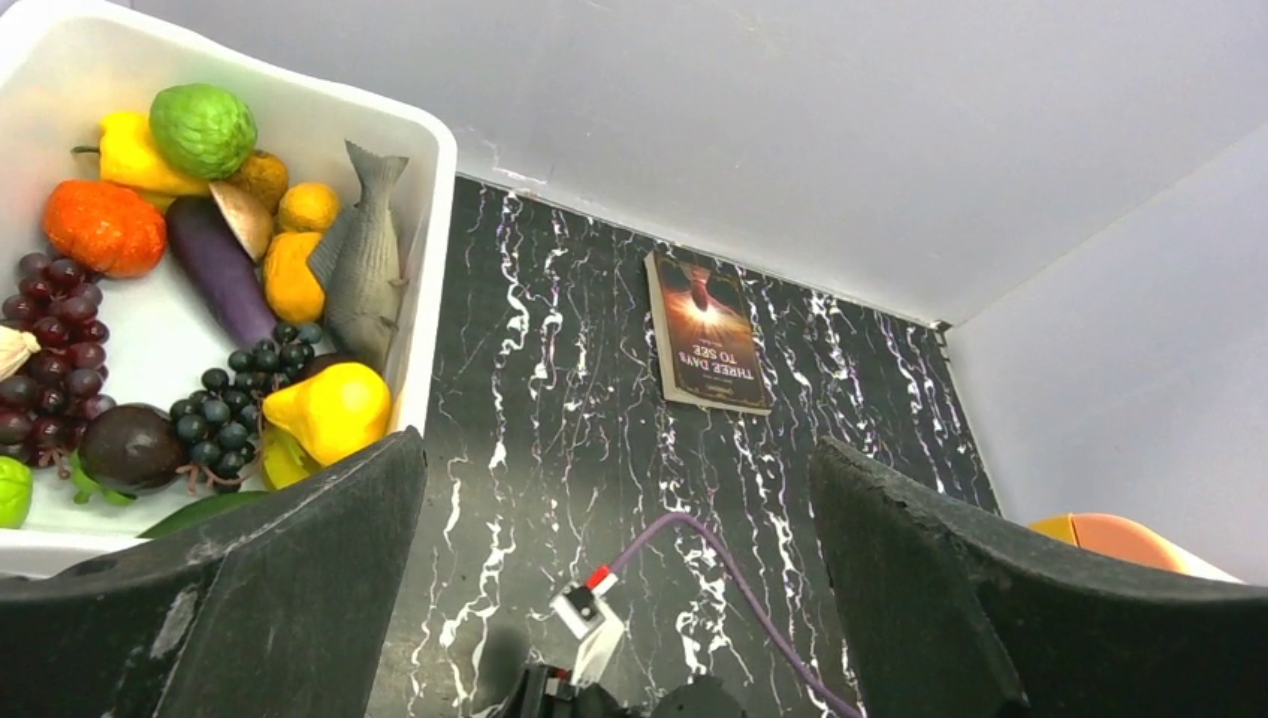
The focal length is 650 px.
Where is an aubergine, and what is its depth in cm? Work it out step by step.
Pixel: (208, 253)
Edges: (194, 286), (246, 253)
Size in the image = √((246 - 194)² + (286 - 253)²) = 62 px
Actual size ≈ 4.7 cm
Depth = focal length · actual size / size in the image = 650 · 4.7 / 62 = 49.3 cm
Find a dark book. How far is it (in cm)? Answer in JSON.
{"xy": [706, 347], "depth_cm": 78.7}
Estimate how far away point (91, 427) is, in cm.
41.9
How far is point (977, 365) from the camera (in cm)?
104.4
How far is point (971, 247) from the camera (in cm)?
94.7
